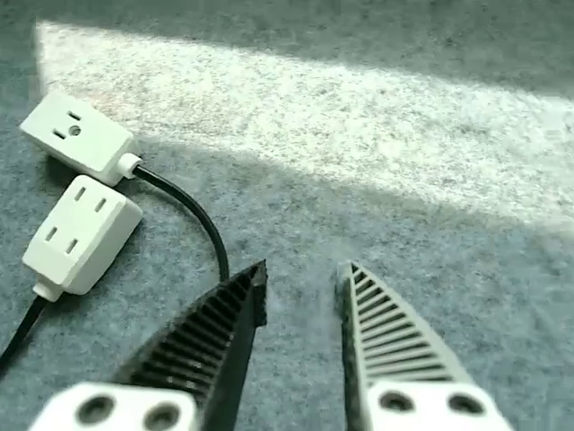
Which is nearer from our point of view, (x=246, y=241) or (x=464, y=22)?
(x=246, y=241)

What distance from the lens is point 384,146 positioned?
0.205 meters

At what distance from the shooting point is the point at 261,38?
0.239 m

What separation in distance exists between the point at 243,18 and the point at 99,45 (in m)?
0.088

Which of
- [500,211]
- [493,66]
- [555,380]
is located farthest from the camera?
[493,66]

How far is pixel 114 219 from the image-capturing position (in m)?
0.178

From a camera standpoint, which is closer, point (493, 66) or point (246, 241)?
point (246, 241)

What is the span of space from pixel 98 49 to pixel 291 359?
0.686ft

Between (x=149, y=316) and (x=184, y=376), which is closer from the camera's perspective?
(x=184, y=376)

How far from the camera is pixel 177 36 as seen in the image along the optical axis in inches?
9.58

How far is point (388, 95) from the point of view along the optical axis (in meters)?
0.218

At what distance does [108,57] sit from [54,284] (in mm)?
141

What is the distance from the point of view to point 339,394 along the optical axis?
16.2 centimetres

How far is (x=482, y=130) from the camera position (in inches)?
8.09

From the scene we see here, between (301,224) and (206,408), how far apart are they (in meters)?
0.120

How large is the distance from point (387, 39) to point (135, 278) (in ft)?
0.614

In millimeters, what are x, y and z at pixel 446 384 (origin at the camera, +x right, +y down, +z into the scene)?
(30, 32, 77)

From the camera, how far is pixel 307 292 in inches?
7.04

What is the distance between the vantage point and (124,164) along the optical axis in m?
0.193

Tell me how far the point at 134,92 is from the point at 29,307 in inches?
4.83

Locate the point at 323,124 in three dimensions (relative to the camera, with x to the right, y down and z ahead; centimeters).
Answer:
(1.9, -4.8, 21.3)

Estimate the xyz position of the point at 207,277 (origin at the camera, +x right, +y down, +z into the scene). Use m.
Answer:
(-0.036, 0.028, 0.184)

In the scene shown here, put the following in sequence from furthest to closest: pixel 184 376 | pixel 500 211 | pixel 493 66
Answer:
pixel 493 66 > pixel 500 211 > pixel 184 376
